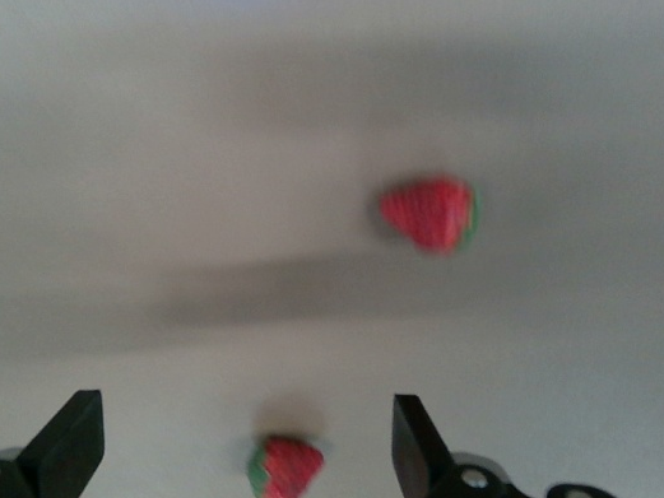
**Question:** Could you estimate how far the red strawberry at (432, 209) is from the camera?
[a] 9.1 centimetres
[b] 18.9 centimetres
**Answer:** b

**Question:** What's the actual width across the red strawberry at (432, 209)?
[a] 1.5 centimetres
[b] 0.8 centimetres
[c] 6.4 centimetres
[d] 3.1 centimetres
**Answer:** d

